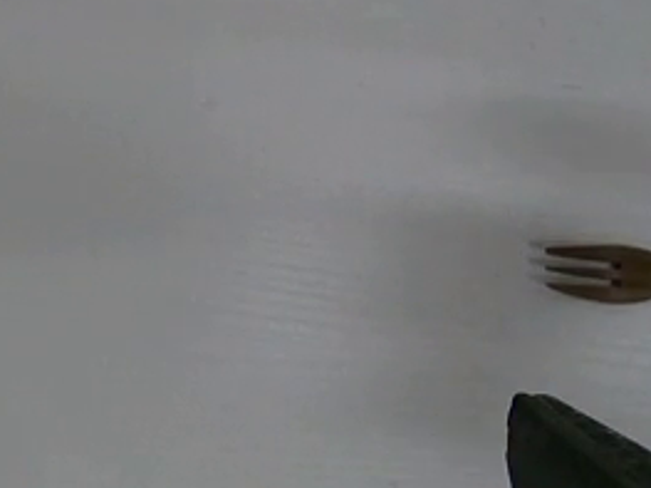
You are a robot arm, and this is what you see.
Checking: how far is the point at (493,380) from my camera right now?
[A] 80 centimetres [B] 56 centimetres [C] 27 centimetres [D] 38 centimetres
D
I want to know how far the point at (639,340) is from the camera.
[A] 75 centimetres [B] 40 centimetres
B
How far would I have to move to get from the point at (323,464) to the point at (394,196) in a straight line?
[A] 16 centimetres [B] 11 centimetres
B
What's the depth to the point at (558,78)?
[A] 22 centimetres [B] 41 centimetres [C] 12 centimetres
B
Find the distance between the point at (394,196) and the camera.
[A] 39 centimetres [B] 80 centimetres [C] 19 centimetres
A
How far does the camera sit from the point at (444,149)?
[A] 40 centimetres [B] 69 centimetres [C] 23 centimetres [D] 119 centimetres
A
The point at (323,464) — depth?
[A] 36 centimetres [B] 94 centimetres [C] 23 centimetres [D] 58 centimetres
A
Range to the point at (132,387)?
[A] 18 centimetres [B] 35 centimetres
B
